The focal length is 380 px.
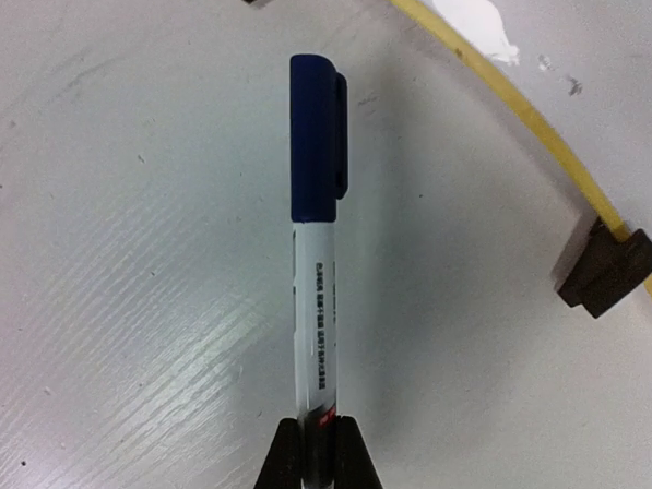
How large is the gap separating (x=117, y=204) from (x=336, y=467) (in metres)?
0.103

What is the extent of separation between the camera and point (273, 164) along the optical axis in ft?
0.381

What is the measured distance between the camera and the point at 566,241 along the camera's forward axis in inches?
4.87

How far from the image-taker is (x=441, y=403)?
11.9 centimetres

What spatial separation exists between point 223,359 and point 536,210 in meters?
0.121

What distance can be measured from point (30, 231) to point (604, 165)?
19.7cm

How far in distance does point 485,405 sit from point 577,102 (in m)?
0.106

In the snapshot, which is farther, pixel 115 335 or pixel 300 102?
pixel 115 335

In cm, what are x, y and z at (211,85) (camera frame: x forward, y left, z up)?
(11.5, 3.8, 5.4)

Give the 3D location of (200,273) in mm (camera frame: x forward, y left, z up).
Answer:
(114, 39, -9)

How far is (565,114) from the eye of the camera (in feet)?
0.304

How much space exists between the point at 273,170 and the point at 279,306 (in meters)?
0.042

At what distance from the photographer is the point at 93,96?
112 millimetres

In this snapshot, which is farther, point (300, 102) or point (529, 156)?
point (529, 156)

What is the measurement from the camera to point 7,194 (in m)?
0.108

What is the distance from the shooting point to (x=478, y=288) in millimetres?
120

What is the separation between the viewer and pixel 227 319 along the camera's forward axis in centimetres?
11.4

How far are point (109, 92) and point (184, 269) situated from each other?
70 millimetres

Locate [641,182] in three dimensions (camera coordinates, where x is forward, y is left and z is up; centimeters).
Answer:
(8.9, -10.0, 1.9)

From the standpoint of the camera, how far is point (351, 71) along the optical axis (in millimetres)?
119
